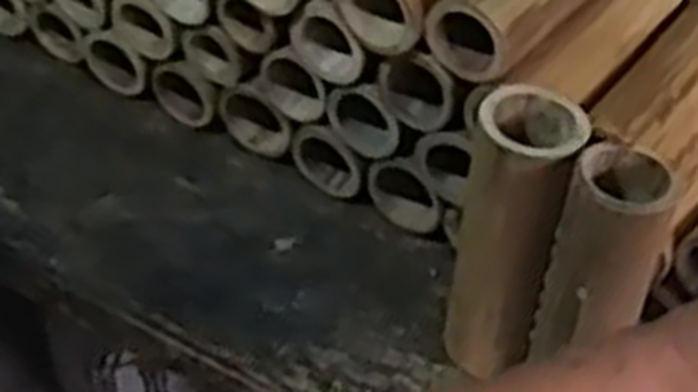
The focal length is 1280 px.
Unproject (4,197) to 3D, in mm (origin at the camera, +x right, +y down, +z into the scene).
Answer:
(-225, 0, 865)

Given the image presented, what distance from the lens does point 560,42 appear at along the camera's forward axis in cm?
73.8

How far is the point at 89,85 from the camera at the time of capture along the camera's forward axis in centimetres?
93.0

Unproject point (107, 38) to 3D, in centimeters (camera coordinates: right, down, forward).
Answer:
(-16.5, -10.8, 89.0)

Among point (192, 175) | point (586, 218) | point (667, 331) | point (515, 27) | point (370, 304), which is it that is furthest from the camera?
point (192, 175)

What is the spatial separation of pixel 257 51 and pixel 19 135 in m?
0.192

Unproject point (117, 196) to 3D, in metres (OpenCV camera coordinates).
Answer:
(-0.152, -0.001, 0.862)

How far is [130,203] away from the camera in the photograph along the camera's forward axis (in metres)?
0.855

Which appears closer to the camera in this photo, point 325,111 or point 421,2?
point 421,2

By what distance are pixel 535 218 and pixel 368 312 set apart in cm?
16.5

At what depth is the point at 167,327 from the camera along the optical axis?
788 mm

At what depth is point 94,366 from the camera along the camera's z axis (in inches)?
46.85

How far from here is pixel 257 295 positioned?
80.2 cm

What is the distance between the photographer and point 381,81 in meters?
0.767

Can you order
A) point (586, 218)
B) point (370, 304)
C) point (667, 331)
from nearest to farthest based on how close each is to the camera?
point (667, 331) < point (586, 218) < point (370, 304)

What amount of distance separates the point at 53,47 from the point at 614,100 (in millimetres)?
429

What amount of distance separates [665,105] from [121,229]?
354mm

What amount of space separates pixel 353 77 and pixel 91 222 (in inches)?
7.93

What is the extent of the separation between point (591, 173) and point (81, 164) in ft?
1.265

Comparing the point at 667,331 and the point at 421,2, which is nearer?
the point at 667,331

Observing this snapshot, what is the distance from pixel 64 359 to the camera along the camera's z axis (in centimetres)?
123.4

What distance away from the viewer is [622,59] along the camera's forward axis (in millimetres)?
764

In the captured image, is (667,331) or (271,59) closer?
(667,331)
